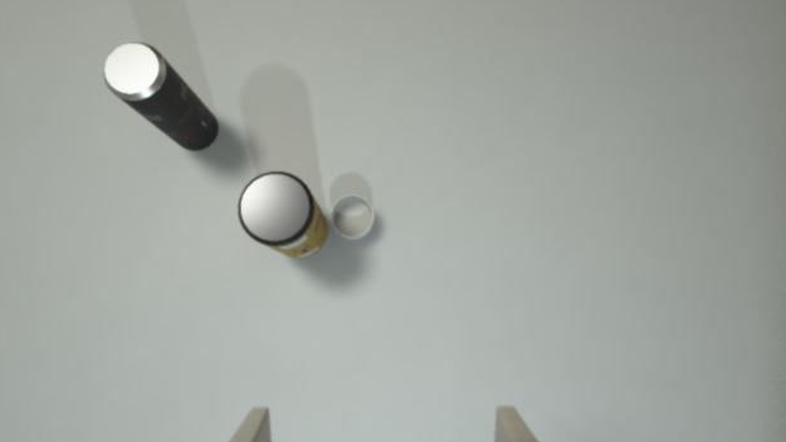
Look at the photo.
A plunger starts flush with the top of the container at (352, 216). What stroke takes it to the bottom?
about 2.4 centimeters

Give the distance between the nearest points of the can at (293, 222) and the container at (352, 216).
about 0.6 centimeters

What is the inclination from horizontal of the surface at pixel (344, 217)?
about 0°

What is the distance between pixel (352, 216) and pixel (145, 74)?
about 23.5 centimeters

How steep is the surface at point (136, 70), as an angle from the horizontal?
about 0°

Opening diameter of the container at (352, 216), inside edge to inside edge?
about 4.5 centimeters

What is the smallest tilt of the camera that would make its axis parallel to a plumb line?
about 11°

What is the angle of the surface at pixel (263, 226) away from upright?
about 90°

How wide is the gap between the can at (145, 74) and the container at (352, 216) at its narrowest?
about 16.2 centimeters

